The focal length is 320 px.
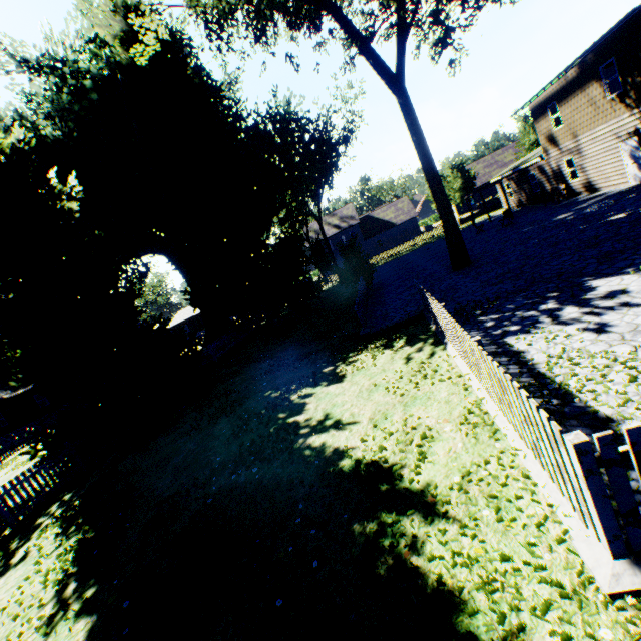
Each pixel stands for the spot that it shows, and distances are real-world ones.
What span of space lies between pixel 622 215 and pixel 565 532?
14.4 m

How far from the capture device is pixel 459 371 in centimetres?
684

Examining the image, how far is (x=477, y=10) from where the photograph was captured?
13242 millimetres

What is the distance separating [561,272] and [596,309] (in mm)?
3409

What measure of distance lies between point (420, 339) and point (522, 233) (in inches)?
497

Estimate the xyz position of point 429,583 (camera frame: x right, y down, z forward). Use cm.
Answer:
(109, 263, 320)

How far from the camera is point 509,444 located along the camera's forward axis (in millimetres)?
4398

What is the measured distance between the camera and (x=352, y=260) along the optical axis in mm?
21062

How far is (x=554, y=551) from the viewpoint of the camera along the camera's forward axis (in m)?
2.99

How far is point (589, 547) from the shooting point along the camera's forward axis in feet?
9.07

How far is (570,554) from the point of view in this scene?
114 inches

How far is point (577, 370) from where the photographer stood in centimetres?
518

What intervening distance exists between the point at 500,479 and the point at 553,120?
2583cm

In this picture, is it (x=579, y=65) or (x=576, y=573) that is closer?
(x=576, y=573)

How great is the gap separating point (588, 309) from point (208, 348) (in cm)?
2256

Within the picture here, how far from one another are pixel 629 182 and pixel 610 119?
339 cm

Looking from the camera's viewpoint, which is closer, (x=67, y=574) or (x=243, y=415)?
(x=67, y=574)

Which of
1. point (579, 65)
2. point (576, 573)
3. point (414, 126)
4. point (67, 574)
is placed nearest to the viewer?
point (576, 573)

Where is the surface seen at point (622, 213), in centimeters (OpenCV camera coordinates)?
(1181, -417, 1254)

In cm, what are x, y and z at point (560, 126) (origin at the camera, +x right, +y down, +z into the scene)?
(1516, -1224, 2025)

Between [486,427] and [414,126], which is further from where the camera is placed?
[414,126]

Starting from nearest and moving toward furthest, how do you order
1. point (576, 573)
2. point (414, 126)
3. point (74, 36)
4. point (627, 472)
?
1. point (576, 573)
2. point (627, 472)
3. point (414, 126)
4. point (74, 36)

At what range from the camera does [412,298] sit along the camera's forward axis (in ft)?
48.5
